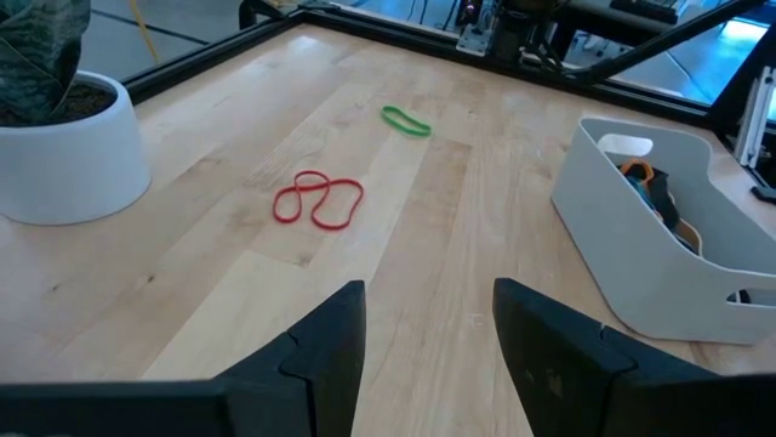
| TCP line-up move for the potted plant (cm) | left 21.4, then up 0.4 |
